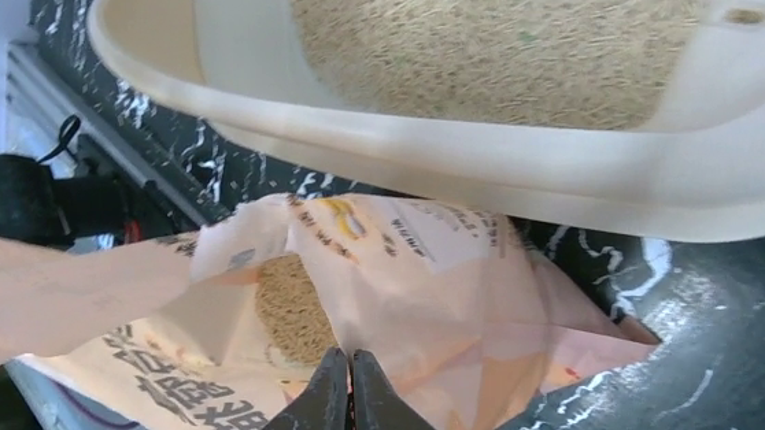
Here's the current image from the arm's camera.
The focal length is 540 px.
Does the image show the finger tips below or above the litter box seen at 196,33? below
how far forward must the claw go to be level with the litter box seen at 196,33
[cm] 25.0
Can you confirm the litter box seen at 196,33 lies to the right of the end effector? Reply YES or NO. NO
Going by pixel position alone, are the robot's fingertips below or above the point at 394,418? above
